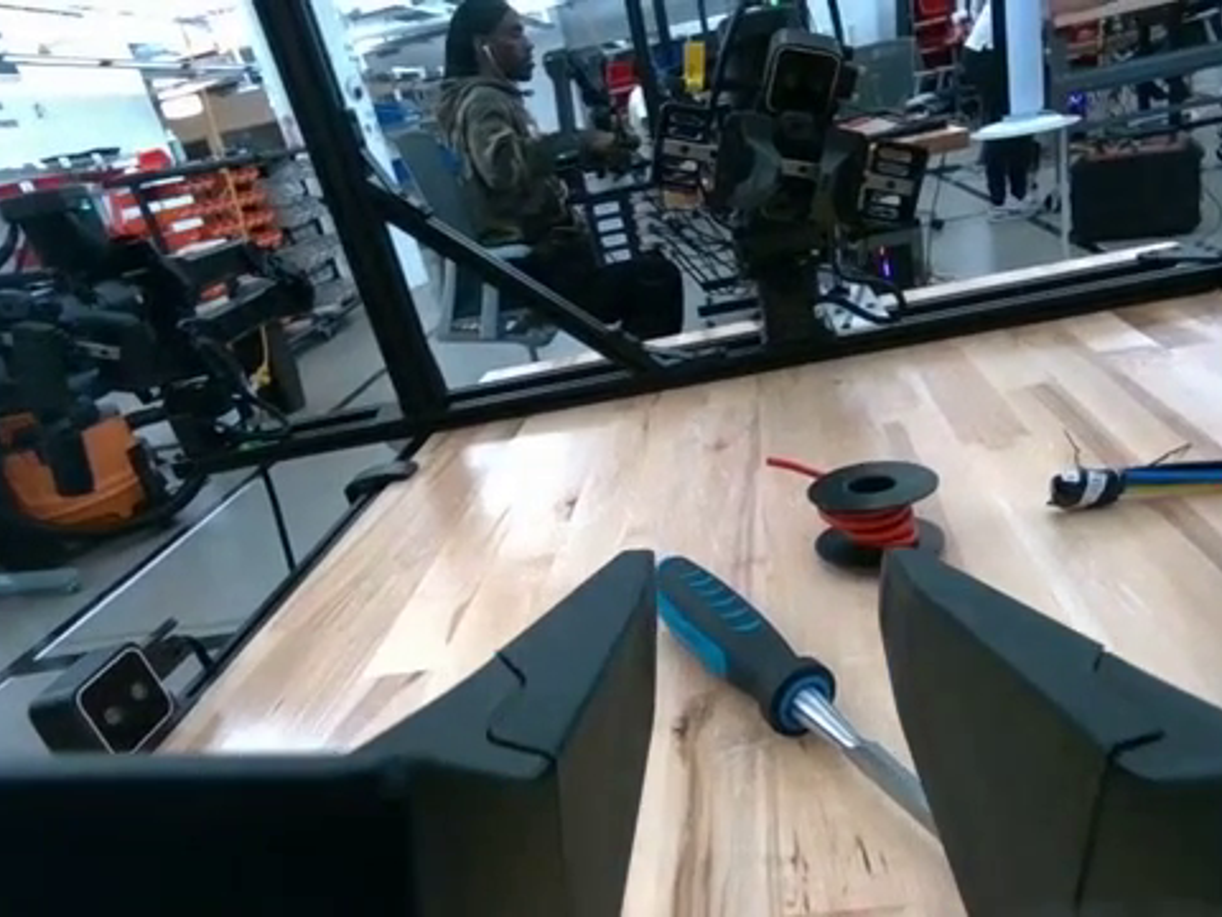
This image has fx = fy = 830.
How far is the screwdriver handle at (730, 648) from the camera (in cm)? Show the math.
Real size ≈ 3.3 cm
Opposite edges: (711, 671), (761, 613)
Size in pixels = √((761 - 711)² + (671 - 613)²) = 77 px
Depth = focal length · real size / size in pixels = 830 · 3.3 / 77 = 35.6 cm
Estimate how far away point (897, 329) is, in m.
0.732
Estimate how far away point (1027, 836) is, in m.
0.069
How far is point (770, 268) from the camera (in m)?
0.717
